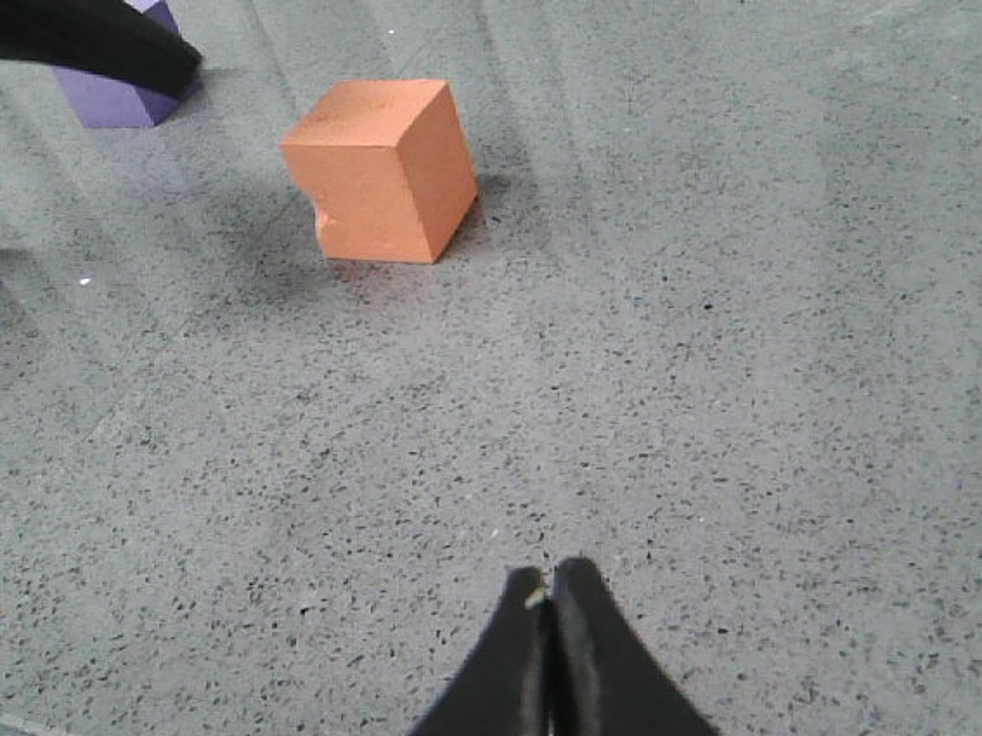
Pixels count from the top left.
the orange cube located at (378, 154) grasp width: 80 mm
